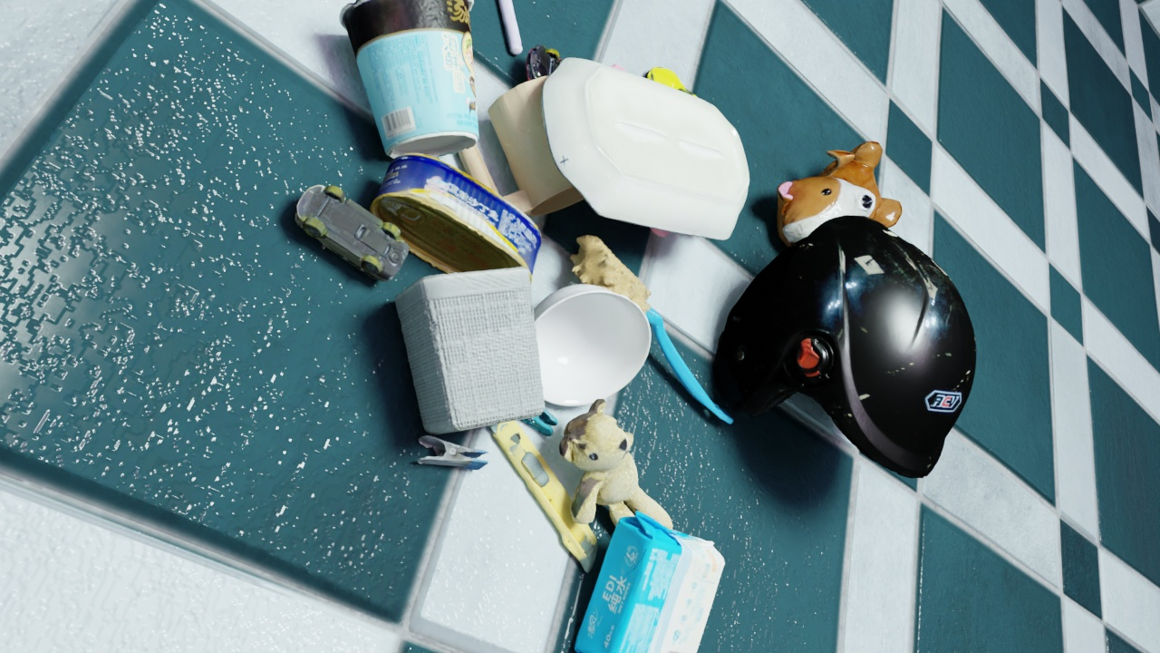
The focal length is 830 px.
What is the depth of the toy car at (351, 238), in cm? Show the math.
Edges: (300, 196), (402, 265)
Physical size across the line of sight ≈ 9.5 cm
Size in the image = sqrt((402 - 300)^2 + (265 - 196)^2) = 123 px
Distance = focal length * physical size / size in the image = 830 * 9.5 / 123 = 64.1 cm
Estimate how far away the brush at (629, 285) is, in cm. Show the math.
Edges: (572, 256), (733, 422)
Physical size across the line of sight ≈ 22.6 cm
Size in the image = sqrt((733 - 572)^2 + (422 - 256)^2) = 231 px
Distance = focal length * physical size / size in the image = 830 * 22.6 / 231 = 81.2 cm
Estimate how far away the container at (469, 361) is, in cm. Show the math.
Edges: (460, 272), (482, 427)
Physical size across the line of sight ≈ 12.2 cm
Size in the image = sqrt((482 - 460)^2 + (427 - 272)^2) = 157 px
Distance = focal length * physical size / size in the image = 830 * 12.2 / 157 = 64.5 cm
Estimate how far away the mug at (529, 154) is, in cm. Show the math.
Edges: (506, 91), (543, 215)
Physical size across the line of sight ≈ 11.9 cm
Size in the image = sqrt((543 - 506)^2 + (215 - 91)^2) = 129 px
Distance = focal length * physical size / size in the image = 830 * 11.9 / 129 = 76.6 cm
